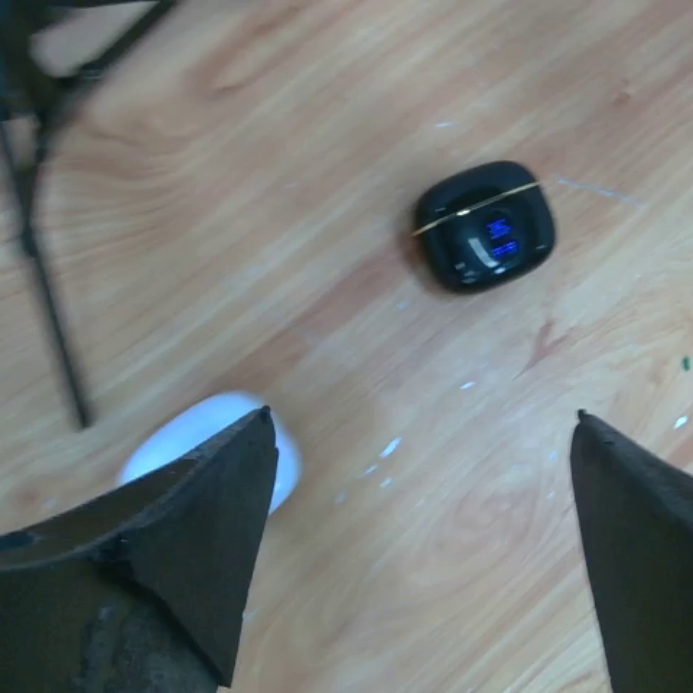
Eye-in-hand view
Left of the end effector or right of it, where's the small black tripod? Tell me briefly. Should be left.
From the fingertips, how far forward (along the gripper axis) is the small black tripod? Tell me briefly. Roughly 0.073 m ahead of the tips.
